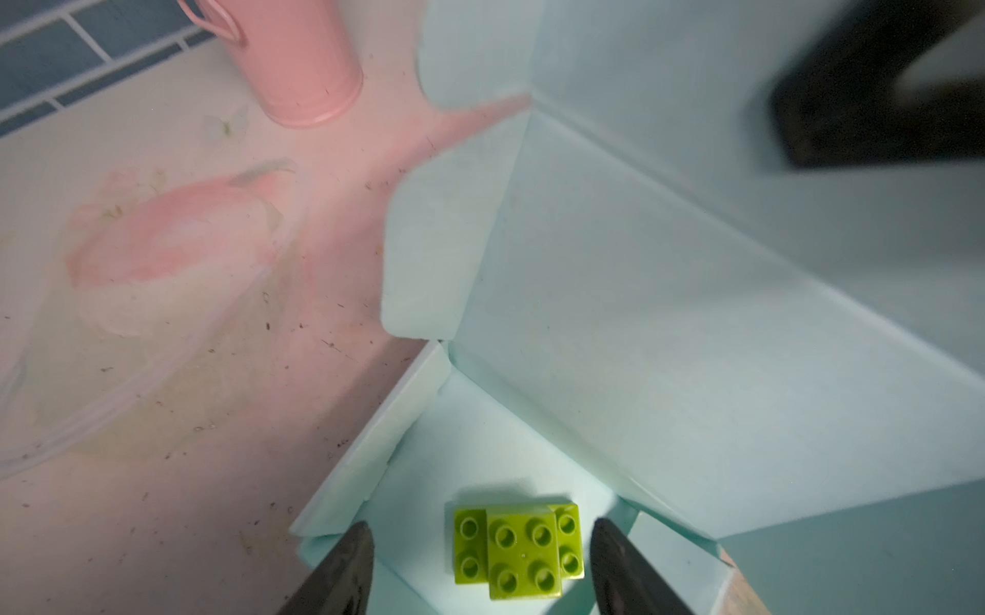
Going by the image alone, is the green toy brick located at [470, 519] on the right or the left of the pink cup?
right

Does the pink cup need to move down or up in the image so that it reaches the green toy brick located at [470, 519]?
down

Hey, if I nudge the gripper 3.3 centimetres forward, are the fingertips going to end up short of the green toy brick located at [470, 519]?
Yes.

